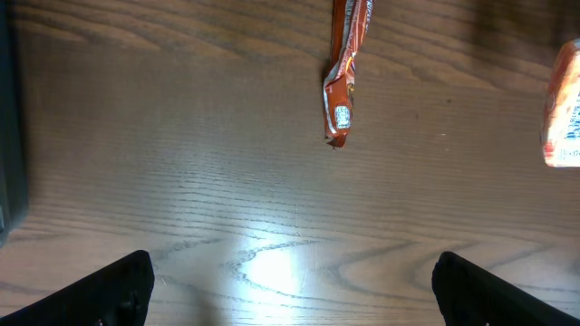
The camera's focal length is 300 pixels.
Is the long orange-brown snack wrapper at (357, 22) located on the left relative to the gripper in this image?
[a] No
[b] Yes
[a]

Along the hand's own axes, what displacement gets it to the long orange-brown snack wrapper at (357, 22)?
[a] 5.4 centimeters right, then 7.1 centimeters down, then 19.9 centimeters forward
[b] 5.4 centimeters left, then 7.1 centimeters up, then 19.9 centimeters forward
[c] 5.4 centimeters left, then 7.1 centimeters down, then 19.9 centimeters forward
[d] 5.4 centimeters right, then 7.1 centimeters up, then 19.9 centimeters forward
[d]

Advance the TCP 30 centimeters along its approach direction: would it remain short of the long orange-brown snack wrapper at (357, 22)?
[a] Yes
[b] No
[b]

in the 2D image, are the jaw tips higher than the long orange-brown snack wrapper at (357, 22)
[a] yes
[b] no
[b]

